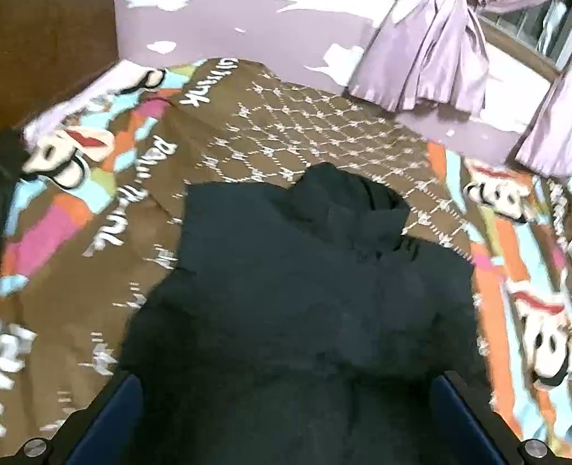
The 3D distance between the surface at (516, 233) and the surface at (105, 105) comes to 1360 mm.
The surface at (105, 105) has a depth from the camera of 910 mm.
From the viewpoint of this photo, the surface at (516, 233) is 933 mm away.
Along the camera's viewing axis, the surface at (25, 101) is 727 mm out.
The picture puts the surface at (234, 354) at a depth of 372 mm.
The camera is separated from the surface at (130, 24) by 1108 mm.
